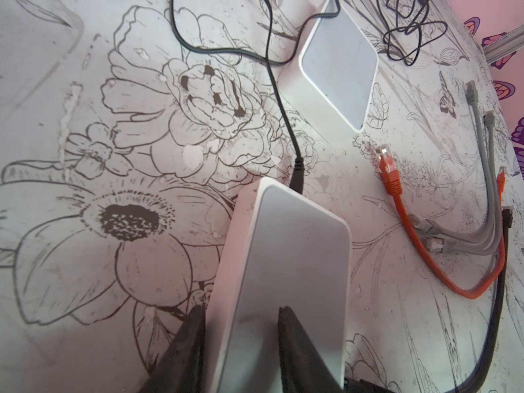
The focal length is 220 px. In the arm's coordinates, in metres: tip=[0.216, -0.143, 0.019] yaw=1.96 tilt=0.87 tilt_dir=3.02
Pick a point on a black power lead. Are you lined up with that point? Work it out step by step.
Black power lead: at (296, 182)
Spot straight below the gripper: (239, 322)
Offset right in the picture ≈ 0.044 m
Offset up in the picture ≈ 0.066 m
Picture right, in the arm's axes = (cos(yaw), sin(yaw)) = (cos(1.96), sin(1.96)) = (-0.379, 0.925)
Picture up, in the arm's axes = (-sin(yaw), cos(yaw)) = (-0.925, -0.379)
Move = offset right × picture right + offset up × picture up = 0.044 × (-0.379, 0.925) + 0.066 × (-0.925, -0.379) = (-0.078, 0.016) m
Target = tip + move = (0.216, -0.143) + (-0.078, 0.016) = (0.138, -0.127) m
Distance to move = √((-0.078)² + 0.016²) = 0.080 m
Lined up (within 0.02 m)? 0.080 ≥ 0.02, so no
